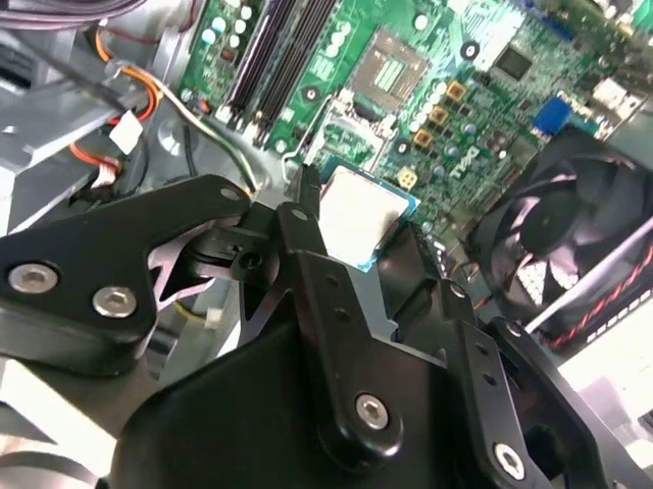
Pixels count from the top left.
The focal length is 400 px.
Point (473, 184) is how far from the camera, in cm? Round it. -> 31 centimeters.
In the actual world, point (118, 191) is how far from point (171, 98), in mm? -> 101 millimeters.
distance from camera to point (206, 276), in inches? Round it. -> 4 inches.
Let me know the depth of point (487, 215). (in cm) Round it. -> 26 centimeters.
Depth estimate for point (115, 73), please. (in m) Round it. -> 0.24 meters.
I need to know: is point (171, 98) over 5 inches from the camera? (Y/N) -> Y.
